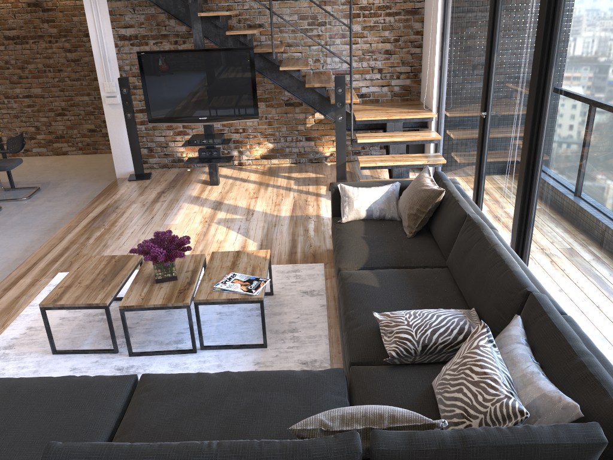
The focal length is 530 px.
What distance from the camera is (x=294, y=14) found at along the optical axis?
17.4ft

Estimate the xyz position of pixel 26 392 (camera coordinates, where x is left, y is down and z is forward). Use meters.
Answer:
(1.22, 0.67, 2.32)

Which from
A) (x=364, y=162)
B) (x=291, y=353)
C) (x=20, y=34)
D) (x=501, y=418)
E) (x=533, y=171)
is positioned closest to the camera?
(x=501, y=418)

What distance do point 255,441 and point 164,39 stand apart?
5.77m

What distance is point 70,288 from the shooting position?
10.6 feet

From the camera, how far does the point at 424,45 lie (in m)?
6.25

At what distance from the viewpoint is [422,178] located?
12.5ft

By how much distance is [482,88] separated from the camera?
14.4 ft

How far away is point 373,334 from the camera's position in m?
2.62

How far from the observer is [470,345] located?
2.05 m

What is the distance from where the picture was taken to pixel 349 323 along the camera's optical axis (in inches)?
109

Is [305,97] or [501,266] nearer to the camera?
[501,266]

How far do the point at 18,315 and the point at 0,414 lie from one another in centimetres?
163

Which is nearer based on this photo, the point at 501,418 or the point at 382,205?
the point at 501,418

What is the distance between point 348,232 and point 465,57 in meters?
2.23

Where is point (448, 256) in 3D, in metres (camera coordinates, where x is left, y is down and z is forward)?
(-0.89, 0.12, 3.34)

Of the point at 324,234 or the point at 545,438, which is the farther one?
the point at 324,234

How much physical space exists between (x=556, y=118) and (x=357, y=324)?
5.62 feet

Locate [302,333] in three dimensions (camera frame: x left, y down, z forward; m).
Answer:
(0.02, 0.59, 3.30)

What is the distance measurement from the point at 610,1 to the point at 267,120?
4.59 metres

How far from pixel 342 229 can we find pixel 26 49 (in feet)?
22.0

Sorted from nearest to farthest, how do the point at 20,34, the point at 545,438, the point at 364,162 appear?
the point at 545,438 < the point at 364,162 < the point at 20,34

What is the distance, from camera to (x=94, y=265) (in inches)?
138
